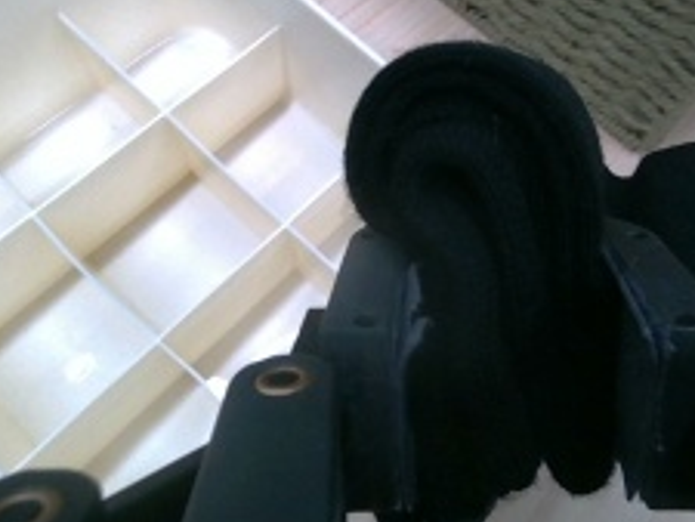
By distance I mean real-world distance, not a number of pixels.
Measured point to point, point (335, 146) and point (152, 7) are 99 mm apart.
Measured point to point, point (41, 307) and point (152, 193) are 61 mm apart.
Measured point to point, point (227, 298) and point (20, 106) are 125 mm apart.
Seen from the camera, point (20, 106) lies at a depth of 290 mm.
The estimated depth of point (152, 193) from the camera is 288 mm.
Looking through the camera, point (41, 307) is about 280 mm away.
Point (152, 7) sits deeper in the scene than point (227, 298), by 52 mm.
Point (335, 146) sits 303 mm from the camera.
